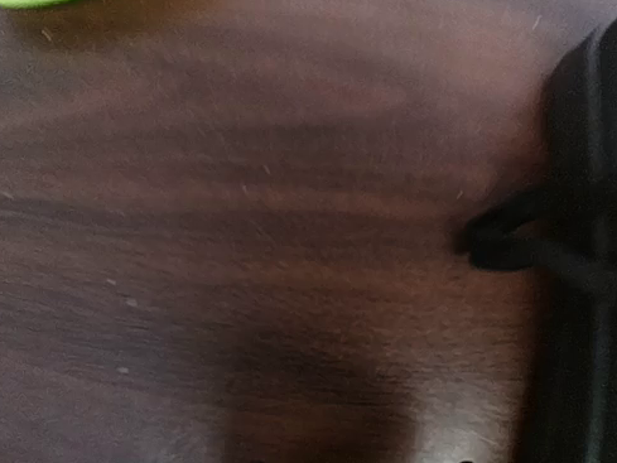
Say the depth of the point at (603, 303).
8.8 centimetres

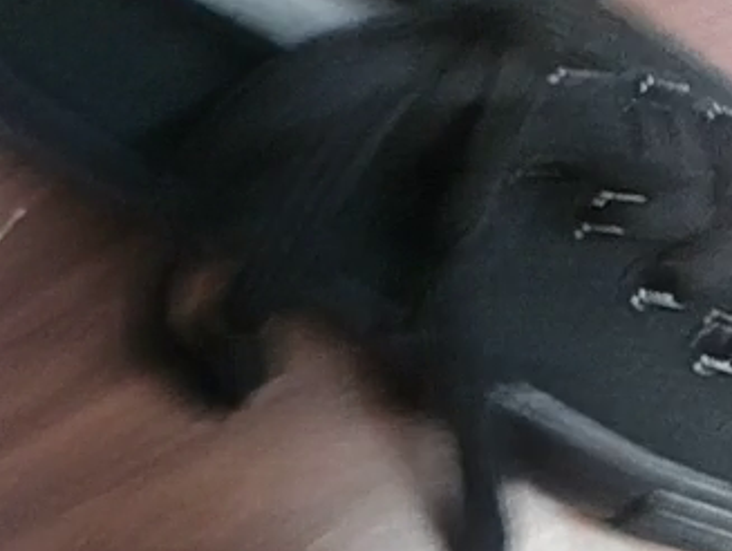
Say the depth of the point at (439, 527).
14.3 centimetres

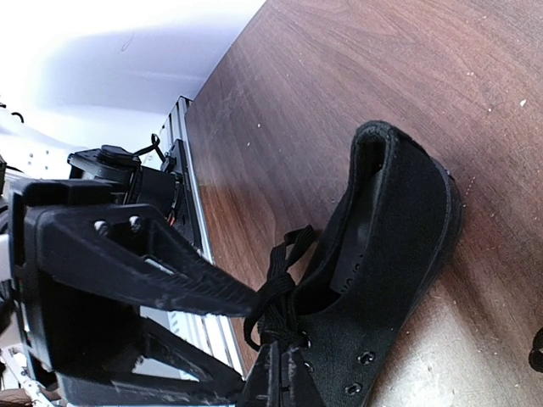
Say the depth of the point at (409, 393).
12.9 centimetres

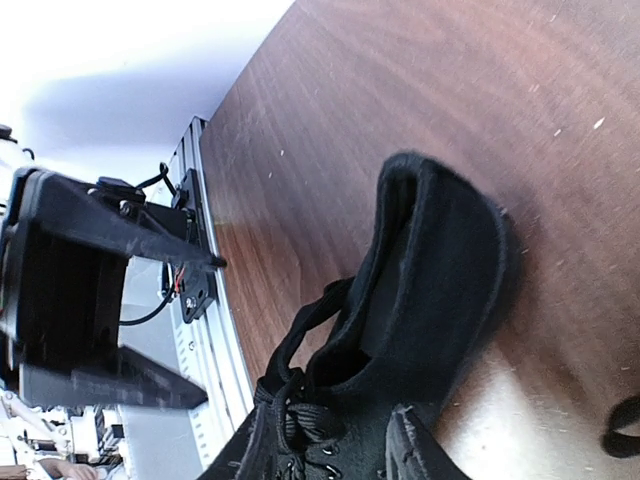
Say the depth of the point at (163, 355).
39.8 centimetres

